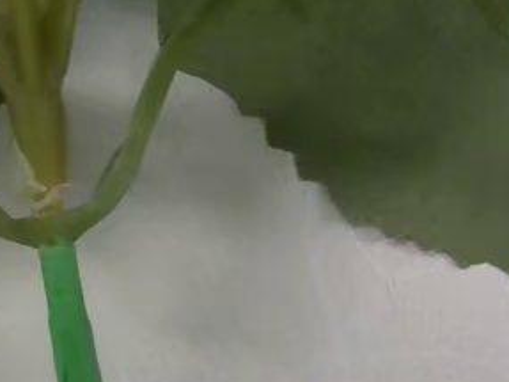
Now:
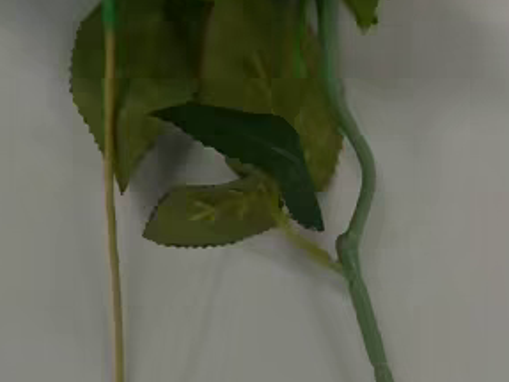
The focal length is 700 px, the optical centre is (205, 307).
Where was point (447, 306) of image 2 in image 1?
out of view
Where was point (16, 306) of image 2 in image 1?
out of view
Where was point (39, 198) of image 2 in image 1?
out of view
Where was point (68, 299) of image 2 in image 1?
out of view
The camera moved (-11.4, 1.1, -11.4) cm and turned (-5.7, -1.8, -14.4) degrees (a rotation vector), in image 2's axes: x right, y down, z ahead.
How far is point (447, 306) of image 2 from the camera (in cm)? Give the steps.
In image 1: out of view, so can't triangulate
Depth ~ 22.5 cm
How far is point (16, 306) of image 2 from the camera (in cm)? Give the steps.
In image 1: out of view, so can't triangulate
Depth ~ 25.7 cm
